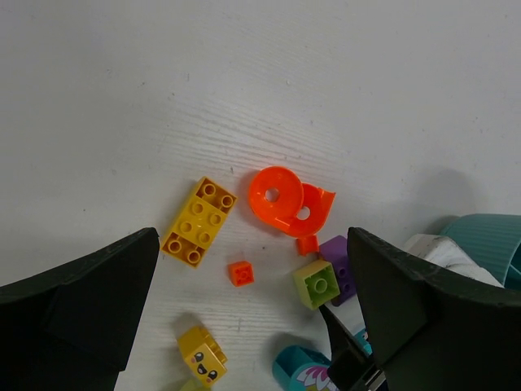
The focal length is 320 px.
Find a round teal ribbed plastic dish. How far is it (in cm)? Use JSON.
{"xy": [489, 238], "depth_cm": 29.8}
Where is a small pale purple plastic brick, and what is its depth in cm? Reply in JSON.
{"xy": [334, 250], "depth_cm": 29.4}
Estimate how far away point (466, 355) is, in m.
0.065
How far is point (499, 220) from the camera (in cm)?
31.5
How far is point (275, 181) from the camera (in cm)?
26.3
